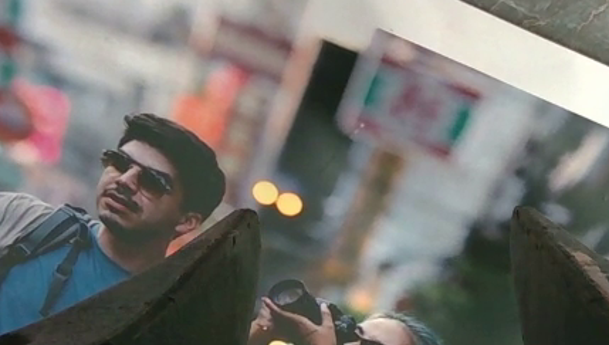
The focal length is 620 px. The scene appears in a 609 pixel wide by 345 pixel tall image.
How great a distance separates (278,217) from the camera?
0.210m

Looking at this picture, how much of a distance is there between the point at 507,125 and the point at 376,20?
0.051 meters

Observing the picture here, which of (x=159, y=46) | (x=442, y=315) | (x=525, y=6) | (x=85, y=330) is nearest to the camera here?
(x=85, y=330)

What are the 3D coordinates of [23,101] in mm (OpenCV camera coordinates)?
(-89, -23, 209)

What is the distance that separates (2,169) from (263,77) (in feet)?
0.322

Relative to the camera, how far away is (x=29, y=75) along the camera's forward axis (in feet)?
0.670

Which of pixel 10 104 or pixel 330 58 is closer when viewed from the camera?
pixel 330 58

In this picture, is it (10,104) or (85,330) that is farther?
(10,104)

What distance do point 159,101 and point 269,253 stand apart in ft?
0.205

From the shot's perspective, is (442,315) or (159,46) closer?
(159,46)

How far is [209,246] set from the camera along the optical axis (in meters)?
0.121

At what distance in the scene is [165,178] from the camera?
0.695 feet

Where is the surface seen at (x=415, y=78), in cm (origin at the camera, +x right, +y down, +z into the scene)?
(3.3, -2.8, 18.1)

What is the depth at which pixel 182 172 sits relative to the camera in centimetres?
20.9

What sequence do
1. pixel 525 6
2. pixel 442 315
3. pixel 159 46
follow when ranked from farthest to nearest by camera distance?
pixel 442 315, pixel 159 46, pixel 525 6

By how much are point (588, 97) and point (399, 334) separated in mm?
107

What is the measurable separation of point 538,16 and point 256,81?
0.087m

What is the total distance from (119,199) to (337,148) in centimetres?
7.7

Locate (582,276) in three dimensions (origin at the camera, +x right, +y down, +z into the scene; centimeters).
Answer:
(4.5, 1.7, 9.4)

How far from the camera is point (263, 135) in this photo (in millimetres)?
198

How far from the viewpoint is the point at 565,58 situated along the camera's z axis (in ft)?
0.553

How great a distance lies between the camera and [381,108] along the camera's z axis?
0.613 feet

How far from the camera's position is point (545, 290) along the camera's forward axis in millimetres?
111
